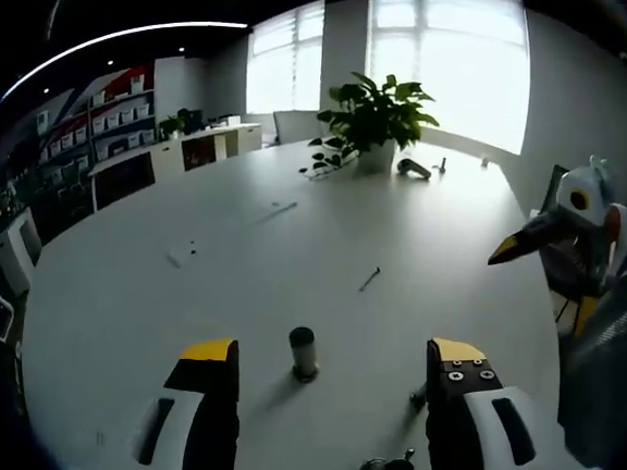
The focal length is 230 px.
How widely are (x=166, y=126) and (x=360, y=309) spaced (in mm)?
3249

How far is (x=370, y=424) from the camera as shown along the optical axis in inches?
5.68

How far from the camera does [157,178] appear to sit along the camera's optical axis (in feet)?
7.04

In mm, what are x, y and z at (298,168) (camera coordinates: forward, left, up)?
(785, 53, 235)

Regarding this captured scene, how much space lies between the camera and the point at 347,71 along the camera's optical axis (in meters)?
2.17

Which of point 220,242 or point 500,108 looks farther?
point 500,108

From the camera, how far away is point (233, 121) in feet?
10.44

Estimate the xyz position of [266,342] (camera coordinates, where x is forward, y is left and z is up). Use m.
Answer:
(0.224, 0.052, -0.114)

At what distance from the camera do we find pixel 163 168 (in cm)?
215.8

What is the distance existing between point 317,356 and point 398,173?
28.79 inches

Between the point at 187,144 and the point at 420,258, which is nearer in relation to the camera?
the point at 420,258

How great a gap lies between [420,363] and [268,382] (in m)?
0.16

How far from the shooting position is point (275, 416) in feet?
0.51

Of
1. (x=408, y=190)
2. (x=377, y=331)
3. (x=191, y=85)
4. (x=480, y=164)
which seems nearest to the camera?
(x=377, y=331)

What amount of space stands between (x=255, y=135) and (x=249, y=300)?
3125mm

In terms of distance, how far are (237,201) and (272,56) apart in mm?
3643

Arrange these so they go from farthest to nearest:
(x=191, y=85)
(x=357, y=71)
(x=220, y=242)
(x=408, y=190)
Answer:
(x=191, y=85) → (x=357, y=71) → (x=408, y=190) → (x=220, y=242)

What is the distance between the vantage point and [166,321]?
9.19 inches

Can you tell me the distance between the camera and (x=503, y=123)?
142.7 centimetres

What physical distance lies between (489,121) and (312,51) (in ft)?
7.86

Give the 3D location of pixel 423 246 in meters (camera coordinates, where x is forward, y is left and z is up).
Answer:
(0.379, -0.198, -0.020)

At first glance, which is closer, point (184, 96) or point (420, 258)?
point (420, 258)

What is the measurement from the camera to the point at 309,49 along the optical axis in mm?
2438
